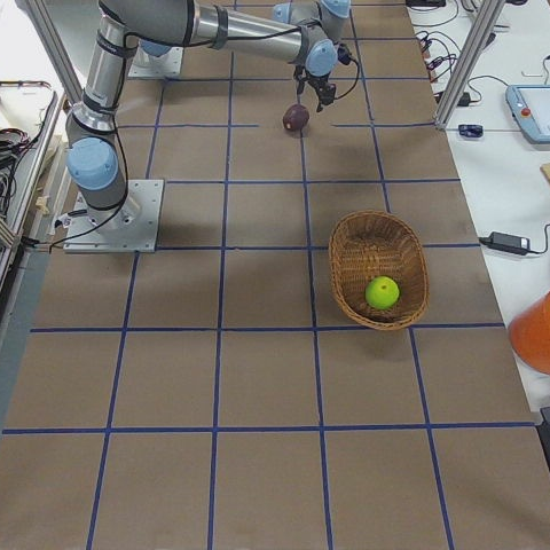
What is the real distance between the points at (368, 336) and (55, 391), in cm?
75.9
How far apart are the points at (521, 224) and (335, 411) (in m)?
0.86
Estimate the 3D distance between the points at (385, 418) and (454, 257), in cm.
49.1
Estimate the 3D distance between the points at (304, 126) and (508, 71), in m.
0.94
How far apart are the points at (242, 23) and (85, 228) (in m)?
0.69
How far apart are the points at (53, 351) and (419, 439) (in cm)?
88.2
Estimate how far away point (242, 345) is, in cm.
104.2
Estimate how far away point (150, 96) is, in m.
1.49
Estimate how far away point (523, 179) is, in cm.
139.8
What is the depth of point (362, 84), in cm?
151.7
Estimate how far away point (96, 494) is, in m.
0.88
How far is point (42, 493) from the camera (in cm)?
88.4
